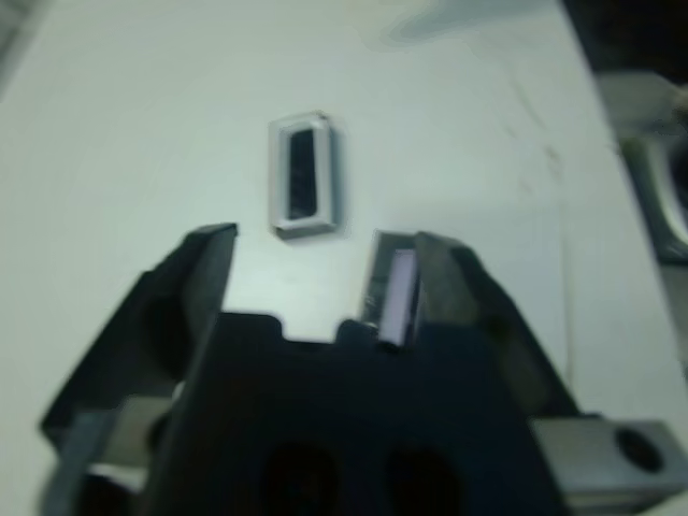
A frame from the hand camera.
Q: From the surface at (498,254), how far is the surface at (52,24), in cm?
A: 80
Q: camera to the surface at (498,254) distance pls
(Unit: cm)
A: 22
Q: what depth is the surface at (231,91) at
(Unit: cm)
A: 35
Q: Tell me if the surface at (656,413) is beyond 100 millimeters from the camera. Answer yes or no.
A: yes
